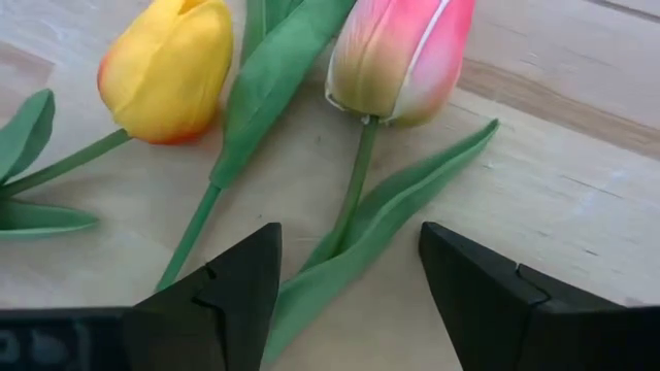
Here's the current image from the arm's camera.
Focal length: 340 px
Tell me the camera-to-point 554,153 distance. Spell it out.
eleven centimetres
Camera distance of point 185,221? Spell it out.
eleven centimetres
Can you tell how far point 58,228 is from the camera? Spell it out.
eleven centimetres
